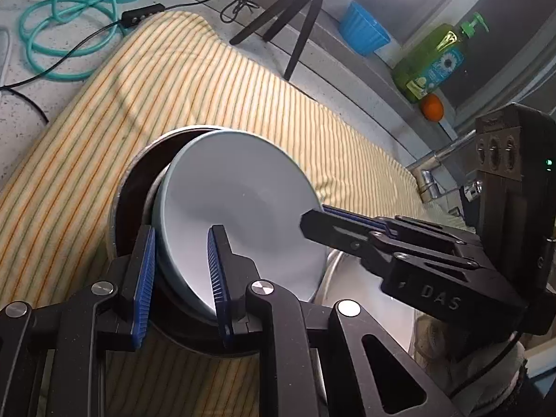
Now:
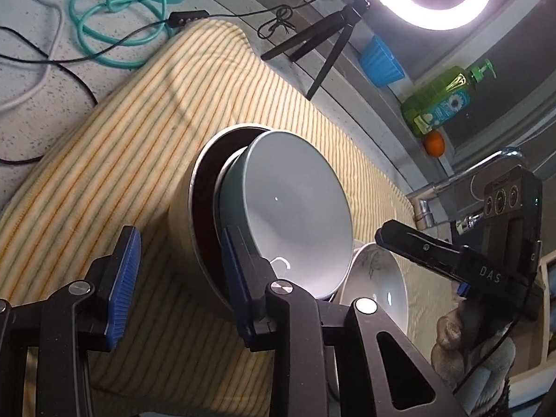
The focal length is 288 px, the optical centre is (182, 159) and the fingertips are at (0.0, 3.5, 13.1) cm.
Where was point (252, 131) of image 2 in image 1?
[192, 135]
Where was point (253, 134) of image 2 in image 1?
[189, 139]
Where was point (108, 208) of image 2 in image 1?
[58, 233]
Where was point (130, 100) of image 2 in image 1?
[75, 115]
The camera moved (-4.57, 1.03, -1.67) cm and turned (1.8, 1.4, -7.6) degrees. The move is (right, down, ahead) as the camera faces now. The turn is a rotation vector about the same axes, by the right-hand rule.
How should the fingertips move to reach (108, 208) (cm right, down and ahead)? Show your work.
Same point in image 1: (58, 233)
Lens distortion: too large to triangulate
Depth: about 19.9 cm
Right of the camera: about -5.3 cm
Down from the camera: about 3.6 cm
Offset = (right, down, depth) - fingertips = (-5.3, 3.6, 19.9) - (0.0, 3.5, 13.1) = (-5.3, 0.1, 6.8) cm
Is that point where the fingertips would close? no
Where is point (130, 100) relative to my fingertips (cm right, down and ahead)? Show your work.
Same point in image 1: (75, 115)
Lens distortion: too large to triangulate
Depth: about 24.6 cm
Right of the camera: about -4.6 cm
Down from the camera: about -5.2 cm
Offset = (right, down, depth) - fingertips = (-4.6, -5.2, 24.6) - (0.0, 3.5, 13.1) = (-4.6, -8.7, 11.5) cm
Is that point where the fingertips would close? no
